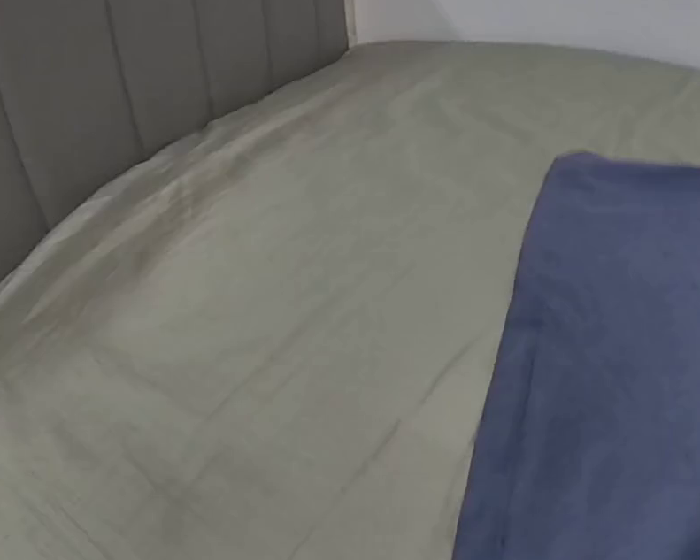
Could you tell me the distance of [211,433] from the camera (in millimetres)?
243

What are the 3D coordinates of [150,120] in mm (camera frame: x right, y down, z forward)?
(-277, -222, 656)

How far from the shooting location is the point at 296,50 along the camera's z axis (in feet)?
3.00

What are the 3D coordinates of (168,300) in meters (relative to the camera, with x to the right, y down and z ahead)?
(-0.130, 0.008, 0.354)

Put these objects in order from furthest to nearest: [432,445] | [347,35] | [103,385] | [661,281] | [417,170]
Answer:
[347,35]
[417,170]
[103,385]
[661,281]
[432,445]

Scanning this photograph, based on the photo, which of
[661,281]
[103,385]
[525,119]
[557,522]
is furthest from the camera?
[525,119]

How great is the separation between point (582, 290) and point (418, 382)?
11.7 centimetres

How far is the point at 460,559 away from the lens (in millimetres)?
161

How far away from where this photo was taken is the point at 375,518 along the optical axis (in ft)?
0.61

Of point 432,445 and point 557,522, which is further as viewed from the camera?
point 432,445

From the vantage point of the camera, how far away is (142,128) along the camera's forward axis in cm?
64.6

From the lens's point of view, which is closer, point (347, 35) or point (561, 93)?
point (561, 93)

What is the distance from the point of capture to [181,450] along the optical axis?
0.24 meters

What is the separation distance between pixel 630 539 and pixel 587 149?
0.40m

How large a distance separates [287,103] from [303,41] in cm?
27.9

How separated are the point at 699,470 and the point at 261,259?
30.7 centimetres

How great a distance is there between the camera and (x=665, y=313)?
0.806 ft

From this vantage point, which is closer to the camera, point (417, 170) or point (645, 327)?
point (645, 327)

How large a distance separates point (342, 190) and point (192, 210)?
5.65 inches

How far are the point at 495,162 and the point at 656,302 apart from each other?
0.22m

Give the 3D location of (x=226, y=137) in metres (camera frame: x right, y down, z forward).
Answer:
(-0.162, -0.182, 0.635)

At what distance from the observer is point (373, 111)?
2.006 feet

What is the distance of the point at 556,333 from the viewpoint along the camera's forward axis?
9.75 inches
